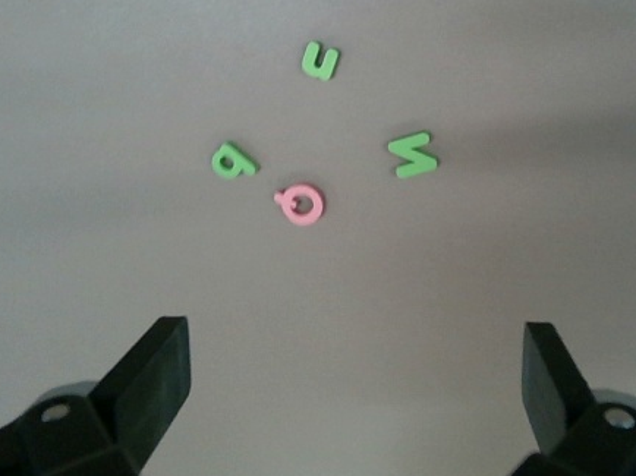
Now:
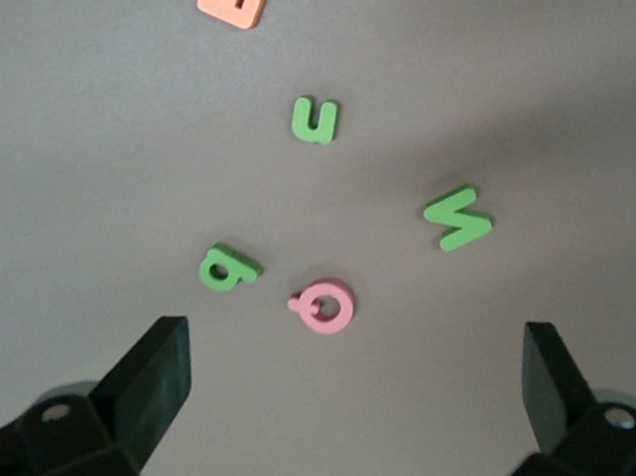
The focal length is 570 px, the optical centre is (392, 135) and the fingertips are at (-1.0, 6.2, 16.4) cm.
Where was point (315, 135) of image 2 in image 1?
[318, 72]
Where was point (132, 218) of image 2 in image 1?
[168, 111]
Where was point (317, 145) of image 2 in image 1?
[318, 80]
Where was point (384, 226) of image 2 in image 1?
[357, 150]
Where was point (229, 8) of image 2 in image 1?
out of view
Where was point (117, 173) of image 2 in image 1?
[163, 74]
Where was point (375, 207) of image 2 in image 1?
[353, 135]
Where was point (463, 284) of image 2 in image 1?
[408, 205]
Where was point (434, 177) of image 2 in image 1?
[401, 121]
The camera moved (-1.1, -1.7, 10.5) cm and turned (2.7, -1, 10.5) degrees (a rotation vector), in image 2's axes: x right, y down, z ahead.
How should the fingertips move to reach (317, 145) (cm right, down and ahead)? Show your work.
Match in image 1: (318, 80)
Lens distortion: small
With the camera's turn undone = (318, 80) rotated by (-2.7, 1, -10.5) degrees = (322, 120)
Parallax in y = 120 - 145 = -25 px
Pixels from centre = 120 - 135 = -15 px
Depth = (focal length * move down - pixels from centre * move ahead) / parallax = (570 * (-1.7) - (-15) * 10.5) / (-25) = (-969 - (-157.5)) / (-25) = -811.5 / (-25) = 32.5 cm
Right of the camera = (x - centre x) * depth / focal length = (317 - 392) * 32.5 / 570 = -4.3 cm
Down from the camera = (y - centre y) * depth / focal length = (145 - 135) * 32.5 / 570 = 0.6 cm
From the fingertips = (right, down, depth) - fingertips = (-4.3, 0.6, 32.5) - (-1.0, 6.2, 16.4) = (-3.3, -5.6, 16.1) cm
Would the fingertips close on that exact spot? no
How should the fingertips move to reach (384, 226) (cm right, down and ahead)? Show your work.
Match in image 1: (357, 150)
Lens distortion: small
With the camera's turn undone = (357, 150) rotated by (-2.7, 1, -10.5) degrees = (373, 182)
Parallax in y = 182 - 226 = -44 px
Pixels from centre = 182 - 135 = 47 px
Depth = (focal length * move down - pixels from centre * move ahead) / parallax = (570 * (-1.7) - 47 * 10.5) / (-44) = (-969 - 493.5) / (-44) = -1462.5 / (-44) = 33.2 cm
Right of the camera = (x - centre x) * depth / focal length = (384 - 392) * 33.2 / 570 = -0.5 cm
Down from the camera = (y - centre y) * depth / focal length = (226 - 135) * 33.2 / 570 = 5.3 cm
From the fingertips = (right, down, depth) - fingertips = (-0.5, 5.3, 33.2) - (-1.0, 6.2, 16.4) = (0.5, -0.9, 16.8) cm
Would the fingertips close on that exact spot? no
